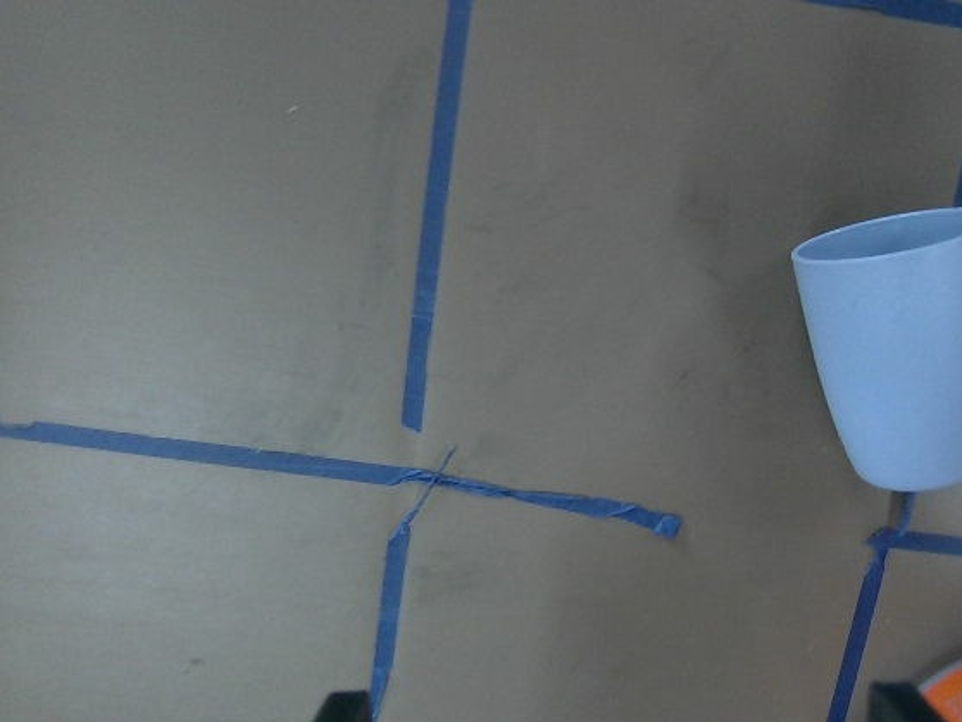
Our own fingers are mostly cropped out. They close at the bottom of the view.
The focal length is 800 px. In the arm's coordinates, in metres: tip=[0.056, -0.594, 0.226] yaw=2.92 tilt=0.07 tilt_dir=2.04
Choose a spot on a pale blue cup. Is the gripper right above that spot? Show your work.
Pale blue cup: at (899, 288)
Spot straight below the gripper: (562, 461)
Offset right in the image ≈ 0.126 m
Offset up in the image ≈ 0.079 m
Image right, in the arm's axes = (cos(yaw), sin(yaw)) = (cos(2.92), sin(2.92)) = (-0.976, 0.220)
Image up, in the arm's axes = (-sin(yaw), cos(yaw)) = (-0.220, -0.976)
Move = offset right × image right + offset up × image up = 0.126 × (-0.976, 0.220) + 0.079 × (-0.220, -0.976) = (-0.140, -0.049) m
Goal = tip + move = (0.056, -0.594) + (-0.140, -0.049) = (-0.084, -0.643) m
Length of the move = √((-0.140)² + (-0.049)²) = 0.148 m
Lined up (within 0.02 m)? 0.148 ≥ 0.02, so no
